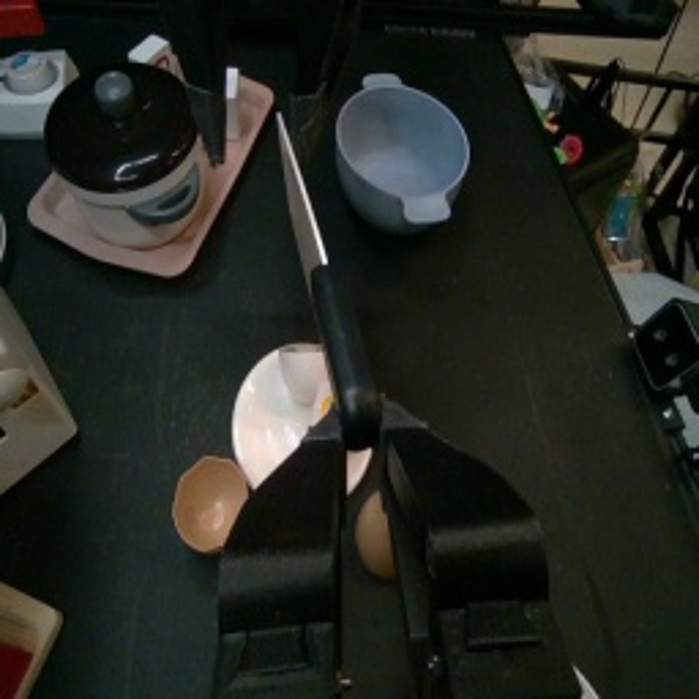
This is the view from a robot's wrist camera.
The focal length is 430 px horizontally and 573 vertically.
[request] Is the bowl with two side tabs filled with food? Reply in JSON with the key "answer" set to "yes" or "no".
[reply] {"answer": "no"}
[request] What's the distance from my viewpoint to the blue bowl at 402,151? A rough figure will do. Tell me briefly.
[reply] It's roughly 42 centimetres from the lens.
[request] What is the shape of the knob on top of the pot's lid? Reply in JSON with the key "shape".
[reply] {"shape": "round"}
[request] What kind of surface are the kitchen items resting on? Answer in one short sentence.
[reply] They are resting on a black tabletop.
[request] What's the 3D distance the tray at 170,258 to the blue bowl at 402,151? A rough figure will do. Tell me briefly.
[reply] About 23 centimetres.
